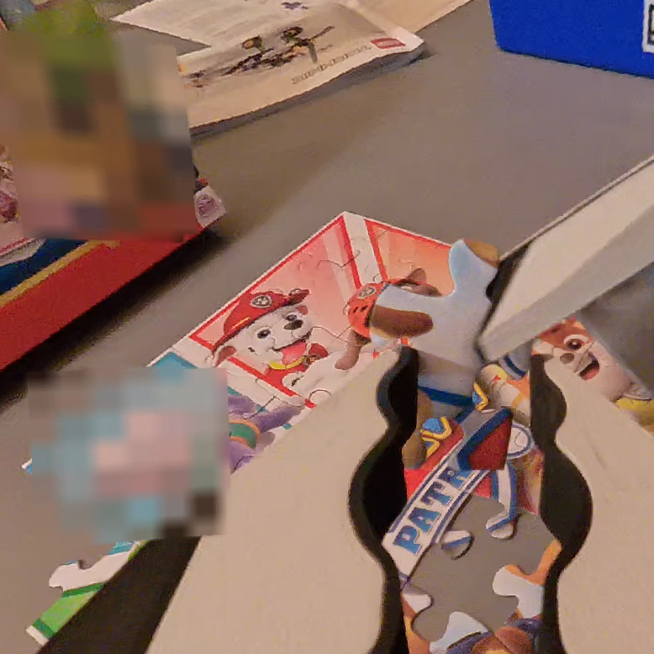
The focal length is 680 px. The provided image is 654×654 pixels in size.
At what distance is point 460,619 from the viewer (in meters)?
0.189

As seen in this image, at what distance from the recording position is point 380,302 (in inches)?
5.88

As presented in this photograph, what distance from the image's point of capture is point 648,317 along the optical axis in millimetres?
173

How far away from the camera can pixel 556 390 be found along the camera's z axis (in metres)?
0.114
